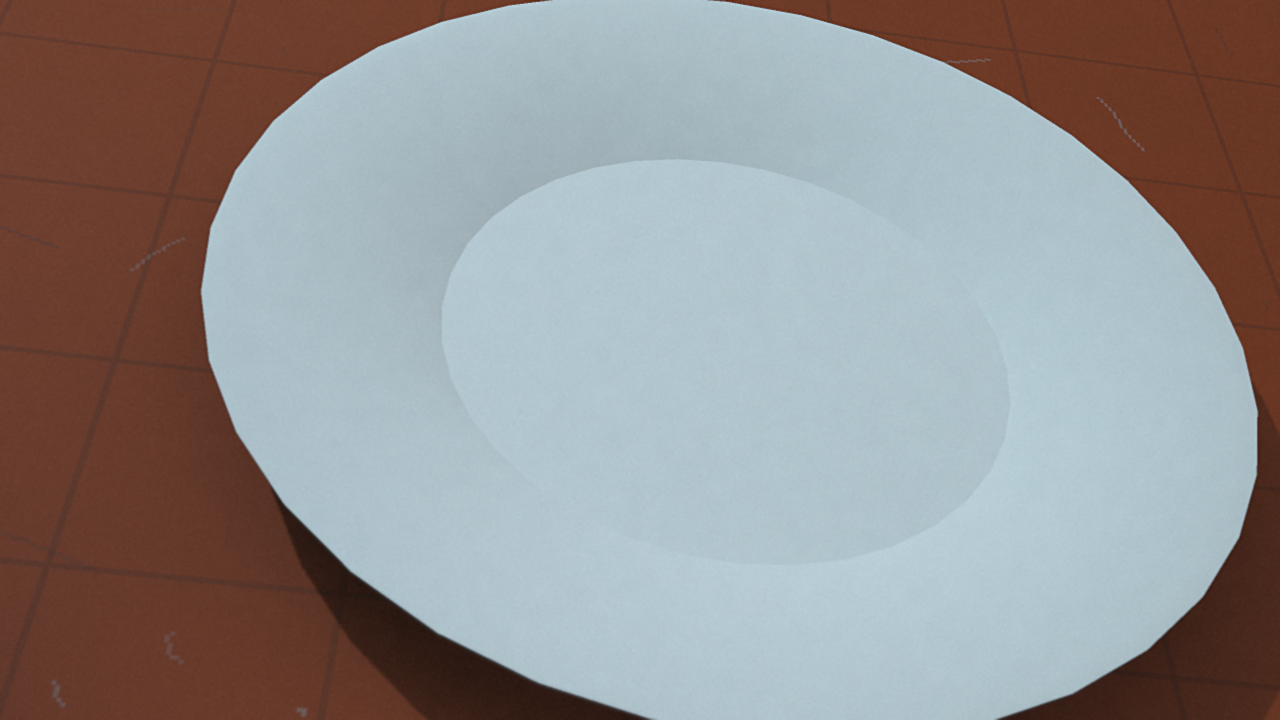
What's the length of the vector from the surface at column 61, row 275 to the plate seen at column 729, row 365?
A: 10.5 centimetres
B: 18.8 centimetres
C: 5.9 centimetres
A
what is distance of the plate seen at column 729, row 365 to the camera
A: 27.0 centimetres
B: 57.3 centimetres
C: 83.5 centimetres
D: 39.4 centimetres
A
How far does the surface at column 812, row 198 sit from the surface at column 119, row 97?
A: 21.7 centimetres
B: 12.3 centimetres
B
what is distance of the surface at column 449, row 715 to the camera
A: 22.2 centimetres
B: 43.3 centimetres
A
I need to know if the surface at column 301, row 343 is closer than 60 centimetres to the camera.
A: No
B: Yes
B
Please compute the straight-line distance between the surface at column 1111, row 370 and the surface at column 301, row 343.
A: 51.9 centimetres
B: 25.6 centimetres
C: 6.2 centimetres
D: 12.6 centimetres
D
how far apart the surface at column 449, row 715 and the surface at column 916, row 437
A: 20.7 centimetres
B: 8.7 centimetres
C: 13.4 centimetres
D: 5.6 centimetres
B
Tell me how far into the scene the surface at column 812, row 198 sits, measured from the camera.
A: 30.4 centimetres
B: 107.7 centimetres
C: 57.2 centimetres
A
